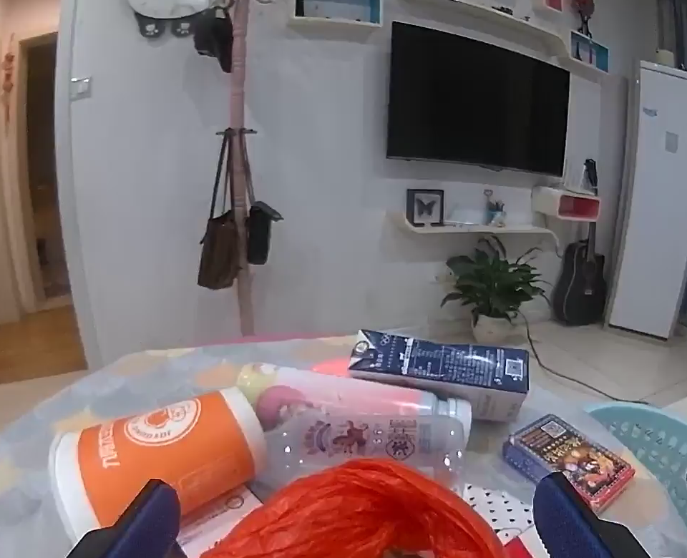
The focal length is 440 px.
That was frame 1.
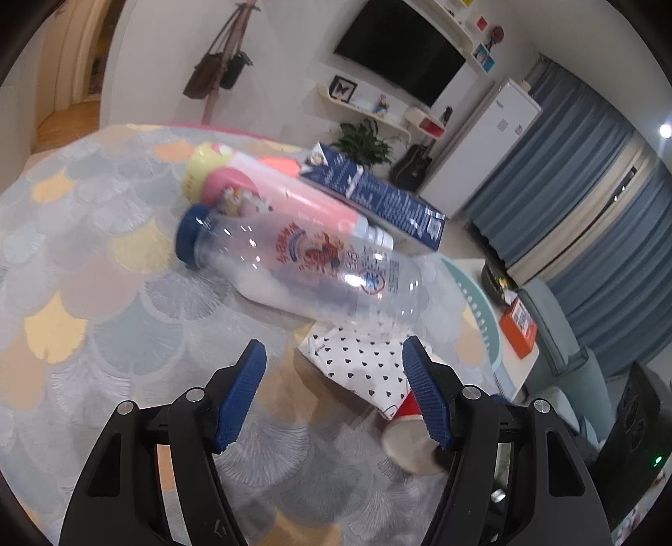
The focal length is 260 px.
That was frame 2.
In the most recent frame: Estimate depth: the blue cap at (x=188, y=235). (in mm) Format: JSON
{"estimate_mm": 133}
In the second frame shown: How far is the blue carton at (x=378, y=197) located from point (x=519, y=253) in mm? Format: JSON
{"estimate_mm": 2805}
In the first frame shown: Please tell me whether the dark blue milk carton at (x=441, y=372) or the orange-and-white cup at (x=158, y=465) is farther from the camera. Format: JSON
{"estimate": "dark blue milk carton"}
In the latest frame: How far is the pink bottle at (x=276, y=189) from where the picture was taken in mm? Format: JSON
{"estimate_mm": 170}
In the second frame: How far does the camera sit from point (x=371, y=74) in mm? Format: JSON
{"estimate_mm": 1440}
